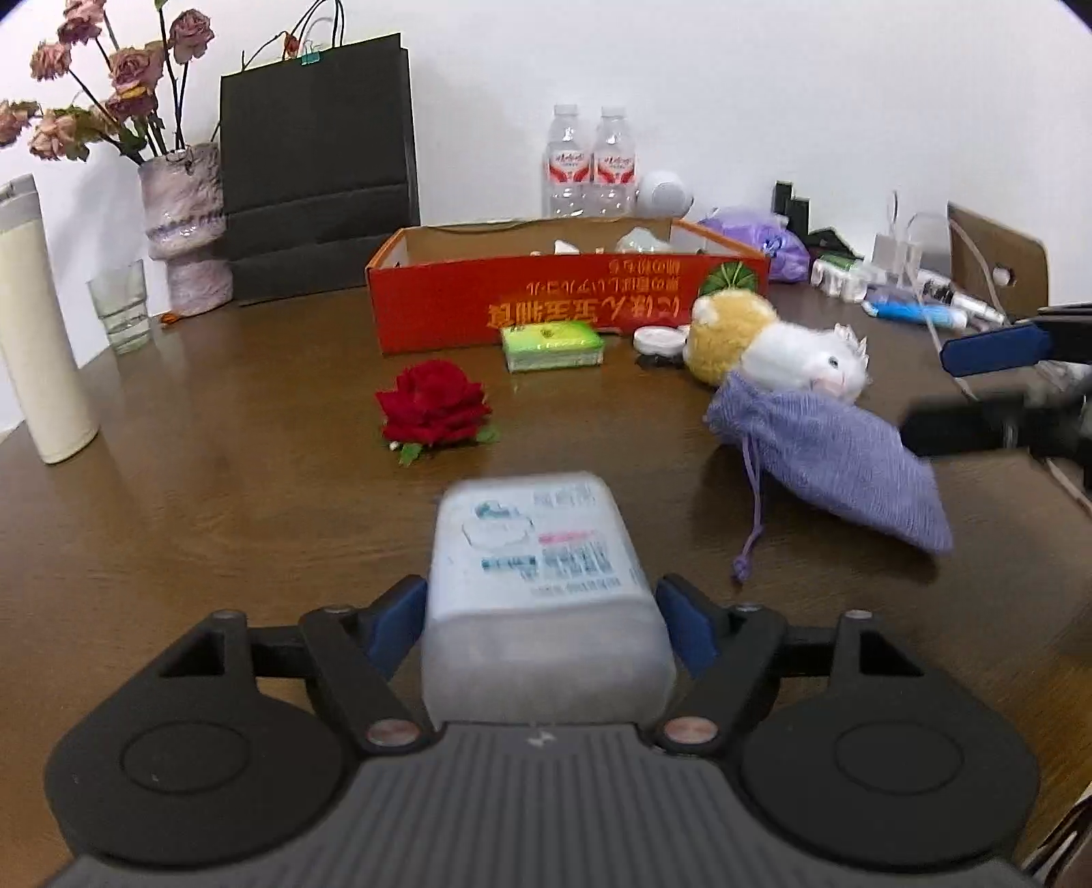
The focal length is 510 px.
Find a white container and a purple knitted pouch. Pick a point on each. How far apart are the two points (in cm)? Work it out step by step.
White container: at (544, 624), depth ≈ 11.2 cm
Purple knitted pouch: at (836, 454), depth ≈ 19.7 cm
Difference in the image plane ≈ 13.4 cm
Depth difference = 19.7 - 11.2 = 8.5 cm
Straight-line distance = √(difference in the image plane² + depth difference²) = √(13.4² + 8.5²) = 15.9 cm
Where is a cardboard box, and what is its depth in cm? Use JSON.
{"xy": [449, 285], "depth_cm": 35.3}
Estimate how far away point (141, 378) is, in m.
0.392
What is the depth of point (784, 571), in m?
0.189
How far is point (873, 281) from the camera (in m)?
0.610
